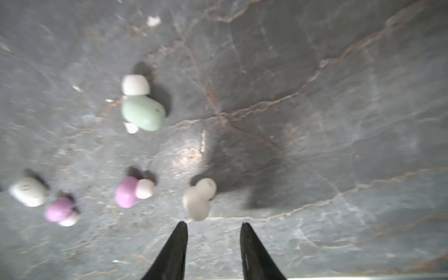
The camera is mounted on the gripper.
Q: If the gripper ignored the item closer to the image's bottom edge, which of the mint earbud located at <143, 113> or the pink earbud located at <127, 192> would it pick?
A: the mint earbud
Q: Would turning the camera right swing it away from or toward the pink earbud located at <127, 192>?
A: away from
Q: If air were blown at the mint earbud located at <143, 113> from the photo's middle outward, which way would the mint earbud located at <143, 113> be pushed, right or left?
A: left
